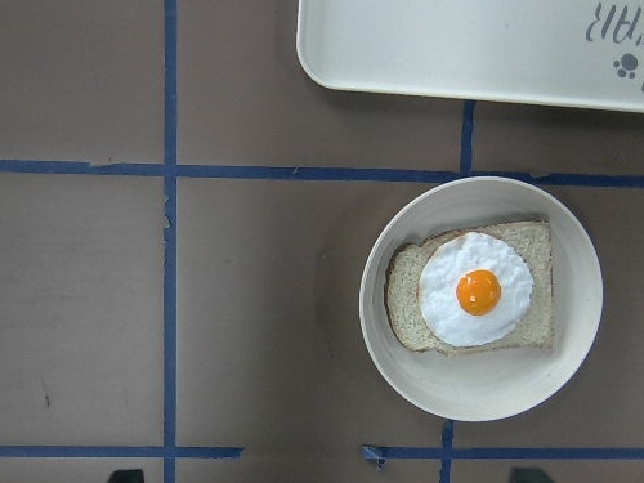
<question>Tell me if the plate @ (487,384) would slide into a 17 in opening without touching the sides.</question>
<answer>yep</answer>
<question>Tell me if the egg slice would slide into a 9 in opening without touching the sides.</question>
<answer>yep</answer>
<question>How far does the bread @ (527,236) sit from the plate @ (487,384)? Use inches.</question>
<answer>About 5.1 in, straight-line.</answer>
